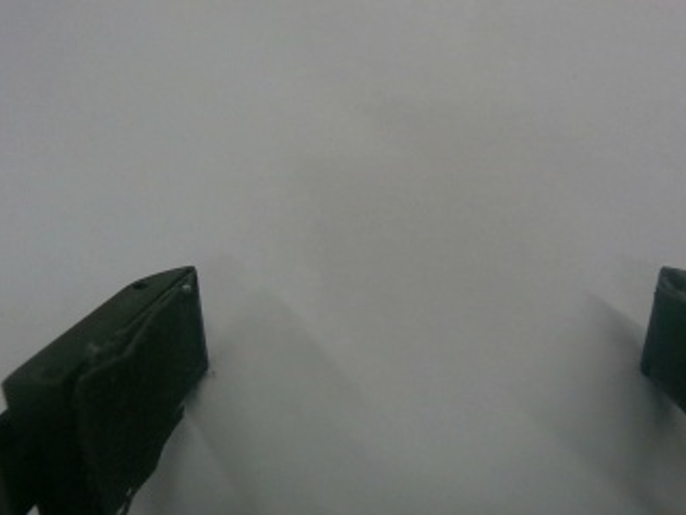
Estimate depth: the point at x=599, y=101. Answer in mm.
128 mm
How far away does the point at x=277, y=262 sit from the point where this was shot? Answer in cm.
11.2 cm
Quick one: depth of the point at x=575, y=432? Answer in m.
0.092 m
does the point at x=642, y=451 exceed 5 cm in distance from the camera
yes
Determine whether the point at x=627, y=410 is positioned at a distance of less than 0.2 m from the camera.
yes
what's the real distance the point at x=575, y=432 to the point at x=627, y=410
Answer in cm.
1.2 cm
